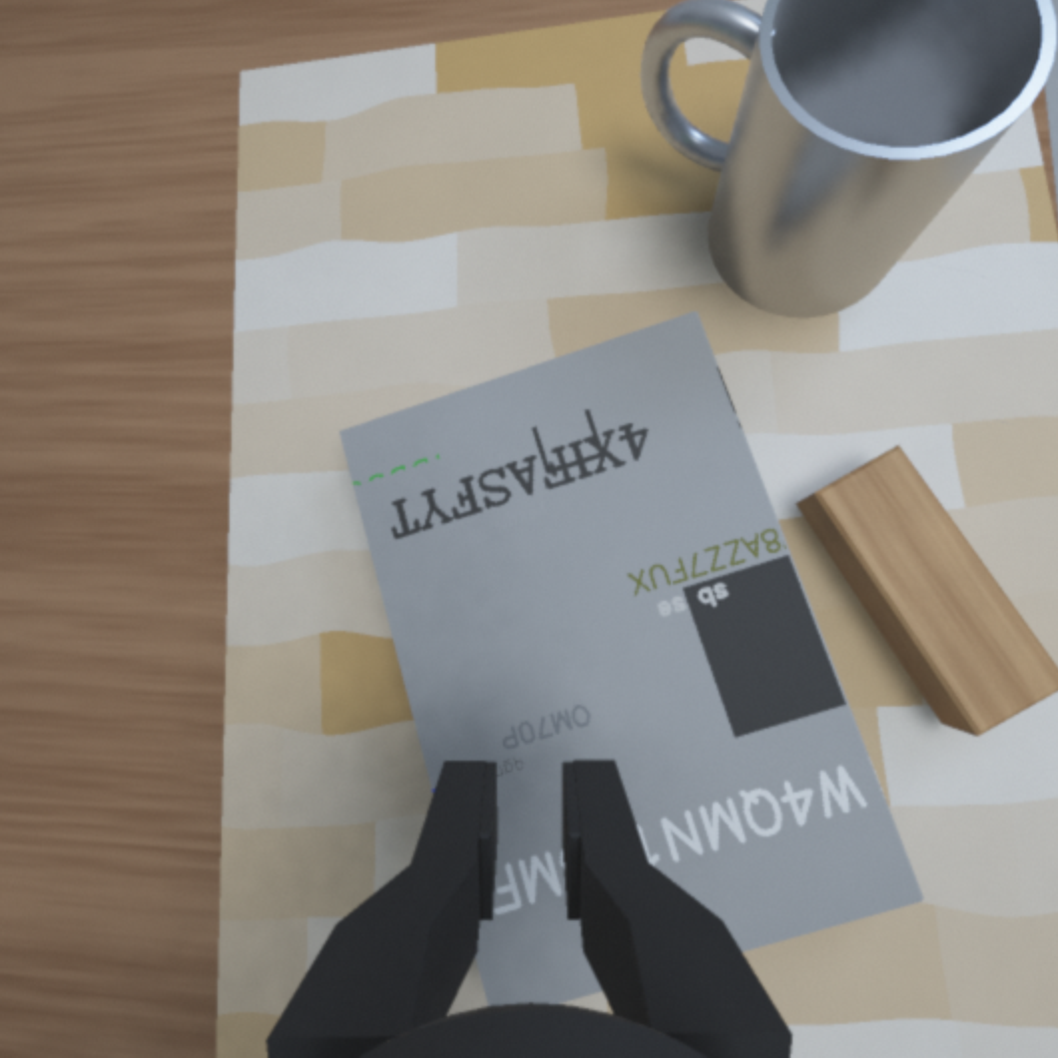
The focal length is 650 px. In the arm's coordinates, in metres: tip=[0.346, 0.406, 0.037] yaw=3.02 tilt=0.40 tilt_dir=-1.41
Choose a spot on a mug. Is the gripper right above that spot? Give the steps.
Mug: at (867, 78)
Going straight down, the gripper lands at: (559, 725)
Gap right in the image ≈ 0.107 m
Gap up in the image ≈ 0.212 m
Image right, in the arm's axes = (cos(yaw), sin(yaw)) = (cos(3.02), sin(3.02)) = (-0.993, 0.121)
Image up, in the arm's axes = (-sin(yaw), cos(yaw)) = (-0.121, -0.993)
Move = gap right × image right + gap up × image up = 0.107 × (-0.993, 0.121) + 0.212 × (-0.121, -0.993) = (-0.132, -0.198) m
Target = tip + move = (0.346, 0.406) + (-0.132, -0.198) = (0.214, 0.208) m
Distance to move = √((-0.132)² + (-0.198)²) = 0.238 m
Lined up (within 0.02 m)? 0.238 ≥ 0.02, so no
